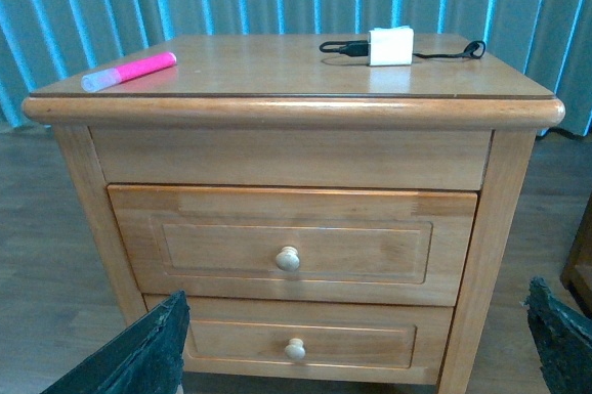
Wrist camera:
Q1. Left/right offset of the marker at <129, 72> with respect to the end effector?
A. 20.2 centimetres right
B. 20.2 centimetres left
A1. B. 20.2 centimetres left

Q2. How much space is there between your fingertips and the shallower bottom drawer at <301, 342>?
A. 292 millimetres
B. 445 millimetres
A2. B. 445 millimetres

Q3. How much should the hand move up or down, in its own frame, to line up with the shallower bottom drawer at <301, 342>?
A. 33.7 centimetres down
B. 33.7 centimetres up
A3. A. 33.7 centimetres down

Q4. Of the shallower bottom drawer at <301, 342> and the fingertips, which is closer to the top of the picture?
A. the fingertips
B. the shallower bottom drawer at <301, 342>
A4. A. the fingertips

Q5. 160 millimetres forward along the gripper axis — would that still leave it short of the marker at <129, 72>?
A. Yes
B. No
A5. A. Yes

